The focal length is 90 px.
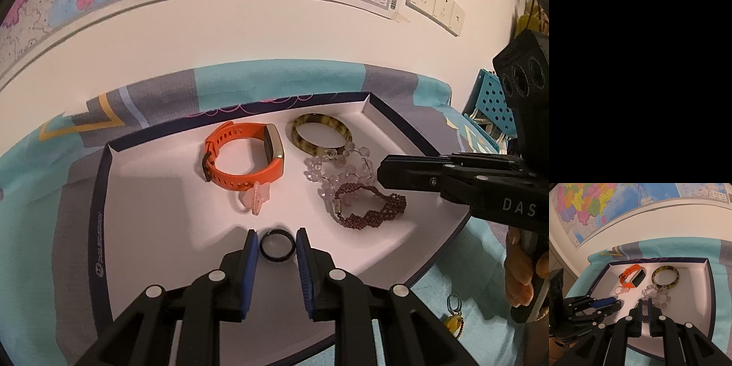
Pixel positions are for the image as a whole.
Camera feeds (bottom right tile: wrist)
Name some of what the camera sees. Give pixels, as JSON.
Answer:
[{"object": "map", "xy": [615, 204]}]

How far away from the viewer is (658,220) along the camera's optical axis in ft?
0.673

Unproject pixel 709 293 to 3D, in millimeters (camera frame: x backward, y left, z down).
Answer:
(-111, -118, 31)

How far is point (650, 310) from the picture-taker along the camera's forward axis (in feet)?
0.293

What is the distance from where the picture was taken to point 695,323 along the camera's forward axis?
9.7 cm

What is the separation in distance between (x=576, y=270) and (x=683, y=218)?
1.505 m

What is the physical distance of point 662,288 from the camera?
155mm

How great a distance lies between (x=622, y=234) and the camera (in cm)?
29.8

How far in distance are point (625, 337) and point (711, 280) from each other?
15.1 cm

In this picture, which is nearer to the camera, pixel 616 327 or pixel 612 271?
pixel 616 327

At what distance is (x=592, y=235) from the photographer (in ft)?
1.191

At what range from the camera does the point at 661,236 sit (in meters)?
0.238

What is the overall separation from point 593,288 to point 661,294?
8.07 inches

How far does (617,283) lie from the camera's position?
9.34 inches

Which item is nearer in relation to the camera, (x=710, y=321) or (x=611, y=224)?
(x=710, y=321)

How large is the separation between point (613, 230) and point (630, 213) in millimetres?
109

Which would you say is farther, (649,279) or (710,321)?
(649,279)

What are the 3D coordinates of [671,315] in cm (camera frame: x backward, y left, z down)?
(-12.5, -5.1, 6.7)
